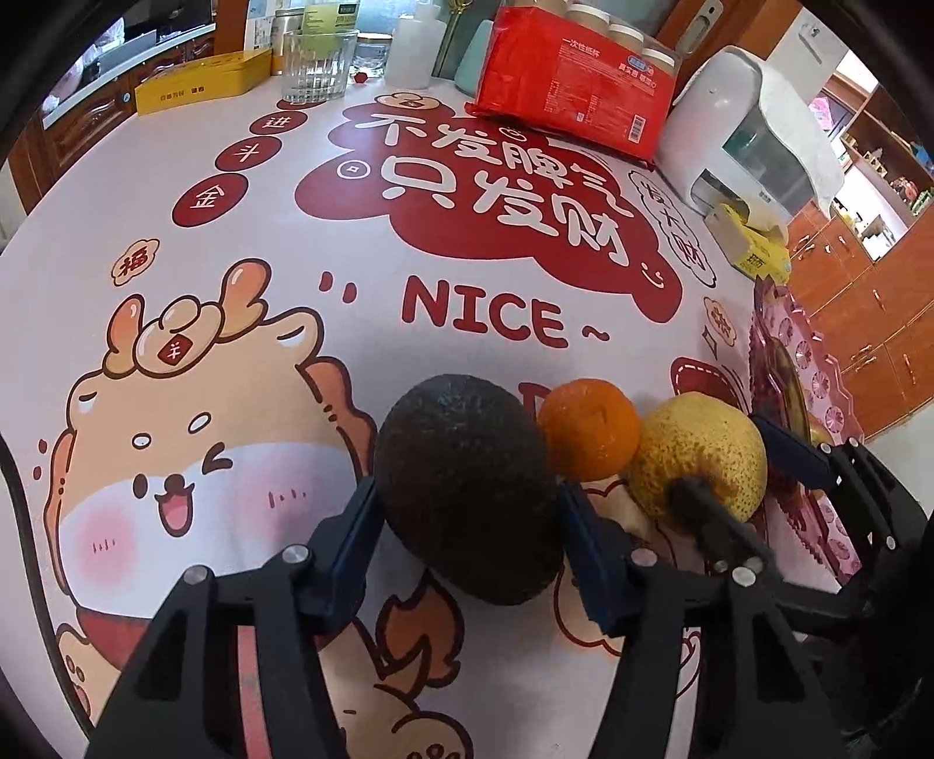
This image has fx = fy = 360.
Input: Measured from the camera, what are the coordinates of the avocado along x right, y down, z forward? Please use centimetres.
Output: (0.1, 2.3, 8.9)
